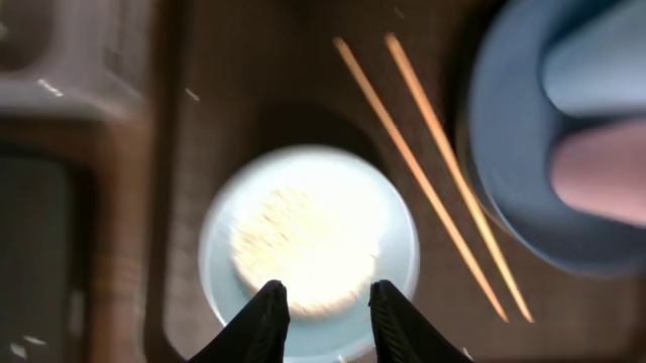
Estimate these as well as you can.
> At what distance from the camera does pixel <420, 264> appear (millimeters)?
Approx. 242 mm
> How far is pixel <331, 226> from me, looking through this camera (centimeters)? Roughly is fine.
Approx. 21 cm
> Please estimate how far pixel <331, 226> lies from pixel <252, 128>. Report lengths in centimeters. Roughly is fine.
Approx. 8 cm
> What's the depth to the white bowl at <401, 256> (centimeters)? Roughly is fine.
Approx. 20 cm
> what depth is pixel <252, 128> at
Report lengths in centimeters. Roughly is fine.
Approx. 22 cm
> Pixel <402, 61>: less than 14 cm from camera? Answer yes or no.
No
